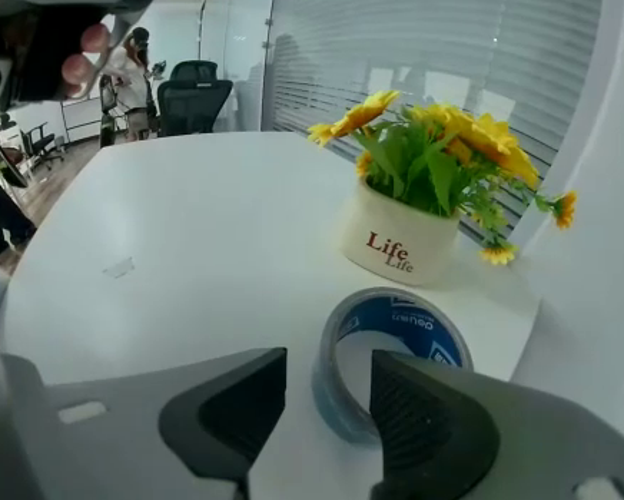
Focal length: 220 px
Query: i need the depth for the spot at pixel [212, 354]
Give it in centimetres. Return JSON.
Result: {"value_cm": 13.0}
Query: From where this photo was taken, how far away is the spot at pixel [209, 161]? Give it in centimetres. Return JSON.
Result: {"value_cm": 39.6}
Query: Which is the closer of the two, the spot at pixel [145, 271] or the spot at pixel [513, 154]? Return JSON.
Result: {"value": "spot at pixel [513, 154]"}
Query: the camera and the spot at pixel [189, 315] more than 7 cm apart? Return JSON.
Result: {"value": true}
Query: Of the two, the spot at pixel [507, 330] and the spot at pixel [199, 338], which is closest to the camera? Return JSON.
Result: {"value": "spot at pixel [199, 338]"}
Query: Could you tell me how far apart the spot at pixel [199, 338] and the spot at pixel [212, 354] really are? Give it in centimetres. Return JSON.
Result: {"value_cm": 1.6}
